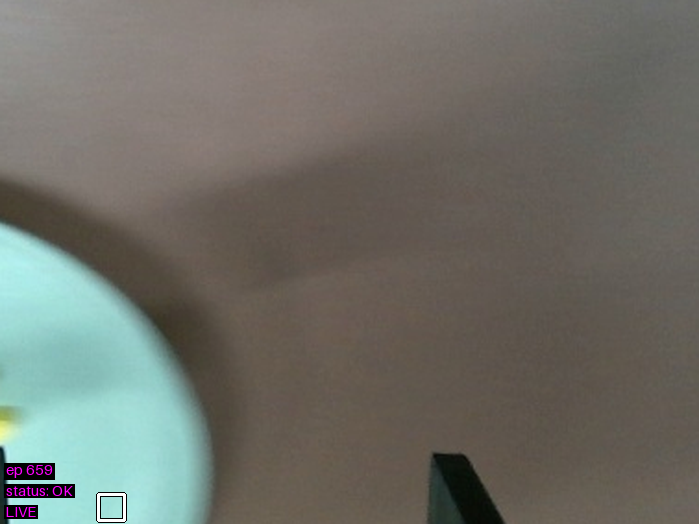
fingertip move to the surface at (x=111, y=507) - left by 48 mm, down by 57 mm, forward by 102 mm
